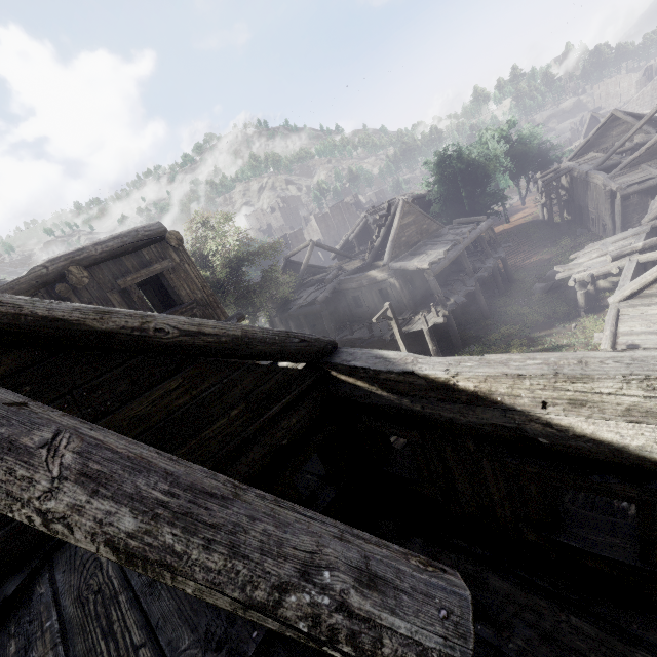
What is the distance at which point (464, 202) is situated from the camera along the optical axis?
33.4 metres

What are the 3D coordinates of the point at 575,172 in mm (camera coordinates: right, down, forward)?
(23850, -15024, 31734)

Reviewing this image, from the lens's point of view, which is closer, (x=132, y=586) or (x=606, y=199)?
(x=132, y=586)

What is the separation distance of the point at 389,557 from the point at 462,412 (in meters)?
2.39

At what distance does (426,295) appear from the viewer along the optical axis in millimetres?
21266

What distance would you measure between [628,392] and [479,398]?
3.80ft

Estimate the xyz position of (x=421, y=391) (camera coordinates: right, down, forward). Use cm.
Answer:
(108, 73, 380)

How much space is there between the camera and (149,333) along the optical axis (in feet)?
10.8

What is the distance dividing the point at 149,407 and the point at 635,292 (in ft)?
53.8

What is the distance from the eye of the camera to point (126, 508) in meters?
1.30

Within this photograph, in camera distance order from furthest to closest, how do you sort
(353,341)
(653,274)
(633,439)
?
(353,341) > (653,274) > (633,439)

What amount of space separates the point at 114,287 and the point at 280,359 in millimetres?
5221

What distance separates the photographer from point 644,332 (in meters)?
11.6

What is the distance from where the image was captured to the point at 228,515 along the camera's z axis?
1.36 meters

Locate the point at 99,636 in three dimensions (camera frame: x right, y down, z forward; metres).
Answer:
(-1.32, 1.77, 1.89)

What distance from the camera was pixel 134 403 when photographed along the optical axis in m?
3.33

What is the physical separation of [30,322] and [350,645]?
3.21 m

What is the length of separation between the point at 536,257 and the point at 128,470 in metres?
35.0

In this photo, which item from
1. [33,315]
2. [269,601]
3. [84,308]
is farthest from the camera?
[84,308]

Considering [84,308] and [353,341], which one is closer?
[84,308]

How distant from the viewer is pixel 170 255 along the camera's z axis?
26.9 ft

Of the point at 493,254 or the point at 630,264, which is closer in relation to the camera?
the point at 630,264

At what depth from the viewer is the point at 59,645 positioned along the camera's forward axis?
1949 millimetres
